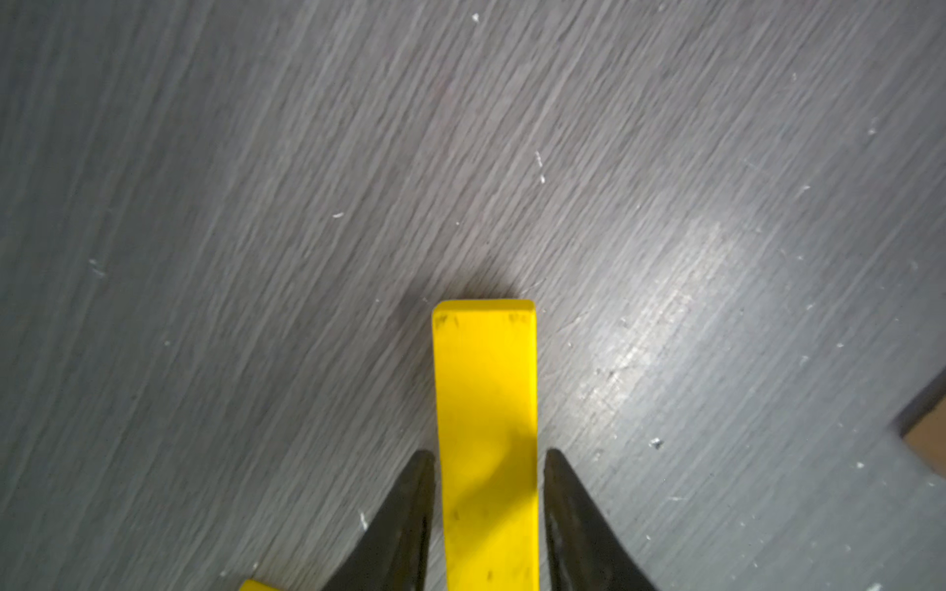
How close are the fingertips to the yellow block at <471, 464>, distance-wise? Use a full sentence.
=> The Euclidean distance from the gripper fingertips to the yellow block at <471, 464> is 0.8cm.
